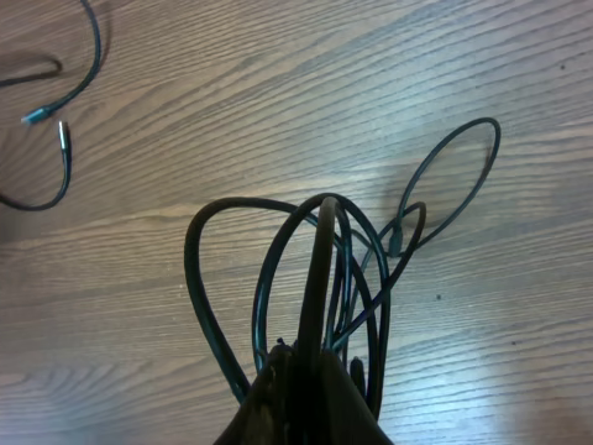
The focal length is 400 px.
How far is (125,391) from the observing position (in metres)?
0.472

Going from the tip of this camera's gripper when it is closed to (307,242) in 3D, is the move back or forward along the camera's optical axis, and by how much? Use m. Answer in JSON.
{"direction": "forward", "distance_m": 0.289}

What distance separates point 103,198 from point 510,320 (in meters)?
0.422

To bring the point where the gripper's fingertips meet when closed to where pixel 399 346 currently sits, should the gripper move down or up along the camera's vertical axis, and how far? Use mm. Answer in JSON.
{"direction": "down", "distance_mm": 83}

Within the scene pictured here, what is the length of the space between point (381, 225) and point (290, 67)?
0.165m

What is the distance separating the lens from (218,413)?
1.453 feet

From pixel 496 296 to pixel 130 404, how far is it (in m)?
0.418

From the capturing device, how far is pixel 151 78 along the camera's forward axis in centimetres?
40.1

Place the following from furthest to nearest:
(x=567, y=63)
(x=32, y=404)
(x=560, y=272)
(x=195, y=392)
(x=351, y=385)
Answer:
1. (x=32, y=404)
2. (x=195, y=392)
3. (x=560, y=272)
4. (x=567, y=63)
5. (x=351, y=385)

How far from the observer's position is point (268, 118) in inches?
14.75

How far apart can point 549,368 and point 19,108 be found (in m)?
0.595

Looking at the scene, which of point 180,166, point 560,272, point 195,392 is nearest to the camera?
point 560,272

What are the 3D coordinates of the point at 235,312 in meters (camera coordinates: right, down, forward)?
(-0.062, 0.092, 0.416)

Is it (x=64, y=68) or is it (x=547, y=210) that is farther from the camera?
(x=64, y=68)

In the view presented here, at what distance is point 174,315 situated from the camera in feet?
1.434

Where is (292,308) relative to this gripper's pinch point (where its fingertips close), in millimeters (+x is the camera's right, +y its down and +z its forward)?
(-8, 51, 304)

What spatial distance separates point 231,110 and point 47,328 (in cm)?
34.7

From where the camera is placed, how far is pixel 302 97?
36.3cm

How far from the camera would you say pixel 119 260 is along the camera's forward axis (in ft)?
1.459

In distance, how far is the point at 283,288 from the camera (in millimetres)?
398

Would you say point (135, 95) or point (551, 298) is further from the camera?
point (135, 95)

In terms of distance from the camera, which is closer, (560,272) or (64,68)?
(560,272)

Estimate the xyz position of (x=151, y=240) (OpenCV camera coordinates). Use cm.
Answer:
(-15.3, 1.9, 43.0)

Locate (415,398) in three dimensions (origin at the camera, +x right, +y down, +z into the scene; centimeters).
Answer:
(11.5, 16.9, 37.9)

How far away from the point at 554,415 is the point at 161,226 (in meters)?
0.415

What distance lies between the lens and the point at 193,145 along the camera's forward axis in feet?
1.311

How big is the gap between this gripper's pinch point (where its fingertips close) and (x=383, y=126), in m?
0.288
